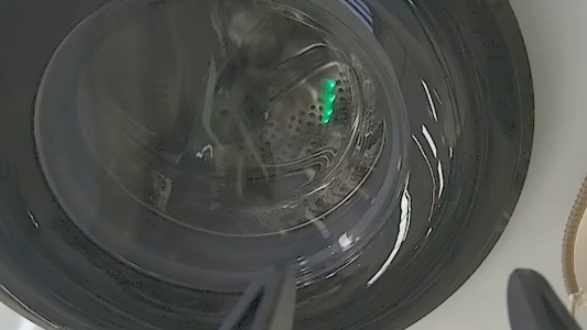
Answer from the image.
Compare the depth of the spot at pixel (33, 19) and the spot at pixel (133, 97); which is closer to the camera? Return JSON. Answer: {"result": "spot at pixel (33, 19)"}
Compare the depth of the spot at pixel (172, 322) and the spot at pixel (515, 68); which is closer to the camera? Return JSON. Answer: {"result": "spot at pixel (515, 68)"}
Compare the depth of the spot at pixel (343, 244) and the spot at pixel (17, 119); which is closer to the camera? Return JSON. Answer: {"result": "spot at pixel (17, 119)"}
Tell me if the spot at pixel (223, 86) is beyond 13 in from the camera. Return JSON. Answer: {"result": true}
Between the spot at pixel (515, 68) and the spot at pixel (223, 86), what's the distance in inches? Return JSON. Answer: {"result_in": 9.3}
Between the spot at pixel (17, 119) and the spot at pixel (133, 97), how far is it in inches? Return JSON. Answer: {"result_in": 3.3}
Kindly provide the distance between the spot at pixel (33, 19) and the spot at pixel (343, 244). (in inches) Return JSON. Answer: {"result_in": 12.1}
